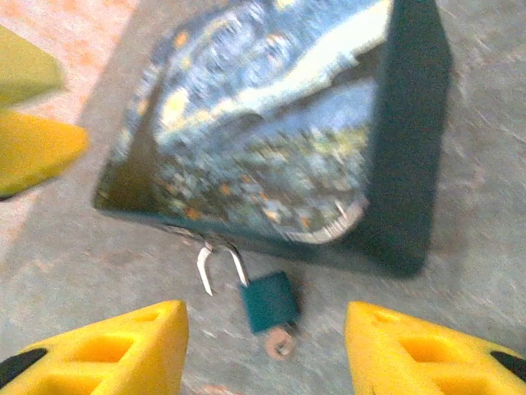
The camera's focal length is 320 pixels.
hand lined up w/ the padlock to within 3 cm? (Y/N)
N
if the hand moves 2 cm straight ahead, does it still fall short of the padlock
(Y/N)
Y
